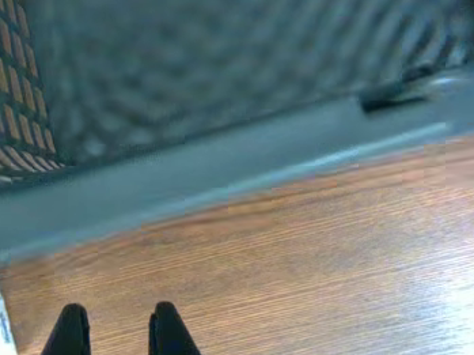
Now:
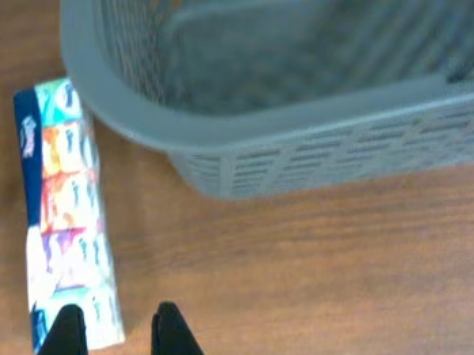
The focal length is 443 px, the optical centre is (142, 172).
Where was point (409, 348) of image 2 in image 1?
[330, 330]
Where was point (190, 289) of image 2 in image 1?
[90, 290]
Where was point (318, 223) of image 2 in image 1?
[231, 200]
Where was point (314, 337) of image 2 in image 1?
[231, 331]
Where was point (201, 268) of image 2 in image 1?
[101, 266]
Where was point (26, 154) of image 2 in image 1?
out of view
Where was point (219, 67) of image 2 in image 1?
[104, 16]
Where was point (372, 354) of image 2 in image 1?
[293, 341]
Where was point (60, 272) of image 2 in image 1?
out of view
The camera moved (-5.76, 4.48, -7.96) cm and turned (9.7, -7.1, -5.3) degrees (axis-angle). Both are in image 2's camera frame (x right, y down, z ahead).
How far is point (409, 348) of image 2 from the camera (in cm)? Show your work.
Same point in image 1: (330, 330)
Lens distortion: small
Corrected for the turn = (330, 330) rotated by (-9.7, 7.1, 5.3) degrees = (397, 458)
Disparity in y = 458 - 348 = 110 px
Pixels from centre = 458 - 172 = 286 px
Depth = (focal length · move down - pixels from centre · move ahead) / disparity = (443 · 4.48 - 286 · (-7.96)) / 110 = (1984.64 - (-2276.56)) / 110 = 4261.2 / 110 = 38.7 cm
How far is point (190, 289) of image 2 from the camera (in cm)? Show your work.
Same point in image 1: (90, 290)
Lens distortion: small
Corrected for the turn = (90, 290) rotated by (-9.7, 7.1, 5.3) degrees = (129, 370)
Disparity in y = 370 - 289 = 81 px
Pixels from centre = 370 - 172 = 198 px
Depth = (focal length · move down - pixels from centre · move ahead) / disparity = (443 · 4.48 - 198 · (-7.96)) / 81 = (1984.64 - (-1576.08)) / 81 = 3560.72 / 81 = 44.0 cm
